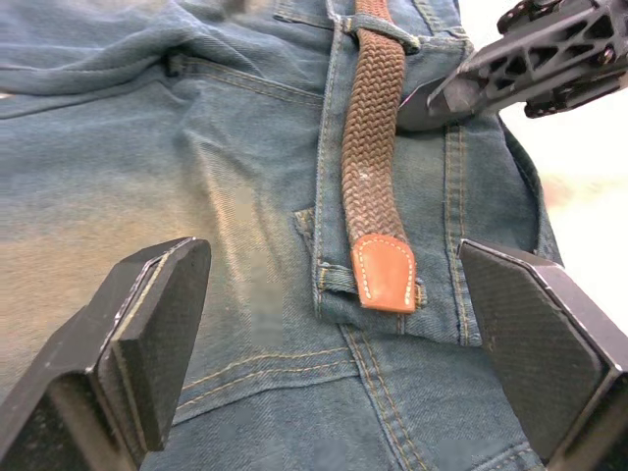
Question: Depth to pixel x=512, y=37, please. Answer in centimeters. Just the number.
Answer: 17.1

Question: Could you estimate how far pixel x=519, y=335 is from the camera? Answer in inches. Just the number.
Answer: 3.0

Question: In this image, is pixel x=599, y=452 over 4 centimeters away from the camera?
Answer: Yep.

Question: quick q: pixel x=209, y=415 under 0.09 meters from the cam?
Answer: Nope.

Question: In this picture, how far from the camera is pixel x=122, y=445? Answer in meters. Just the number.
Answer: 0.063

